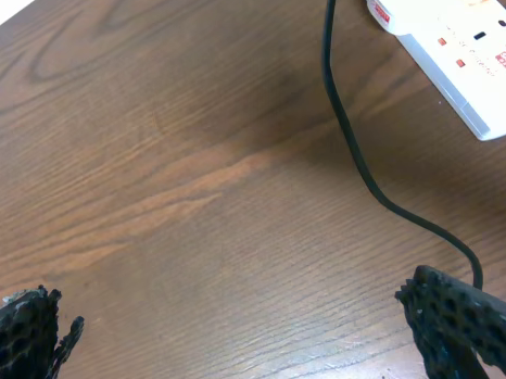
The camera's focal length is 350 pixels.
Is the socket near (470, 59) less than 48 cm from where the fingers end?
yes
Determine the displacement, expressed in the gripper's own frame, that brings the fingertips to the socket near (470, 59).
right by 18.4 cm, up by 4.7 cm and forward by 20.0 cm
